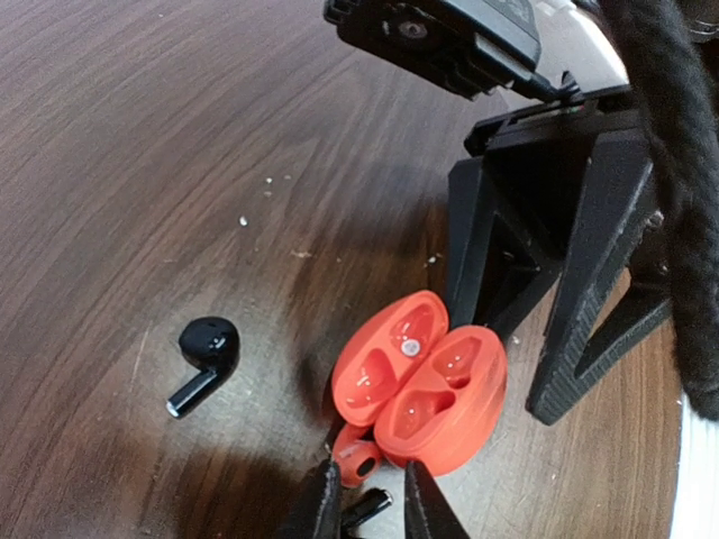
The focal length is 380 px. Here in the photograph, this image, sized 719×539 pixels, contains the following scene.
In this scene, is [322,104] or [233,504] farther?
[322,104]

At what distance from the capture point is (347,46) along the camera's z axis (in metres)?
0.20

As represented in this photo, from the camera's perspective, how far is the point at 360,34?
0.09 m

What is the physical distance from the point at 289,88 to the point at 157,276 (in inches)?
4.49

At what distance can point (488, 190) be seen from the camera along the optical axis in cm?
12.6

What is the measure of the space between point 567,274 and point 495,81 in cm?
5.6

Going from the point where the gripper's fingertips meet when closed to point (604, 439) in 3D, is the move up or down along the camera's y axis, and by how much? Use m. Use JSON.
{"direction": "down", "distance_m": 0.023}

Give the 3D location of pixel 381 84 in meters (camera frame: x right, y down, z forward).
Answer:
(0.007, -0.110, 0.194)

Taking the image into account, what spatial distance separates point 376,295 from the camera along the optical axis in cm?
13.6

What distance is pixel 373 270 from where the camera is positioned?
14.0 cm

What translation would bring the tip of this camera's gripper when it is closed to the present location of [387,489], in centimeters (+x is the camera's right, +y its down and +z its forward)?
(0.5, 1.3, 1.5)

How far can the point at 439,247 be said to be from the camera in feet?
0.51

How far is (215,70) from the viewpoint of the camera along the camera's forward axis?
0.518 ft

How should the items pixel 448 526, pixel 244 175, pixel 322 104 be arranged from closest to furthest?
1. pixel 448 526
2. pixel 244 175
3. pixel 322 104

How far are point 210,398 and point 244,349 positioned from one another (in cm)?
1.9

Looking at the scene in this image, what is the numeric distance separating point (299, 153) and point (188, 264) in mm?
68

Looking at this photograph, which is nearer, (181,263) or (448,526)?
(448,526)

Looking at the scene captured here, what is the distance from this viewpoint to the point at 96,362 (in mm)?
93

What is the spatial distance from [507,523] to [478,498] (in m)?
0.02

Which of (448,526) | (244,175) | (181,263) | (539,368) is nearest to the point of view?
(448,526)

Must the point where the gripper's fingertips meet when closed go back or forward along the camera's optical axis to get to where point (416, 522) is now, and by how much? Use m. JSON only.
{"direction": "back", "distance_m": 0.023}

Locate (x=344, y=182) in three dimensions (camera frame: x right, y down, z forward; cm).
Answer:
(-1.0, -4.1, 15.4)

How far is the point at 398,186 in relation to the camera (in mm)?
163

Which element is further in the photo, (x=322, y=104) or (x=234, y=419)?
(x=322, y=104)

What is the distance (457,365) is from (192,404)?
7.8 centimetres

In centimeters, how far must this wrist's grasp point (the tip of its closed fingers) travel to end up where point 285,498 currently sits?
2.8

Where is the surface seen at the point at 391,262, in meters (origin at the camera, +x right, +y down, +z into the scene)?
(0.009, -0.007, 0.145)
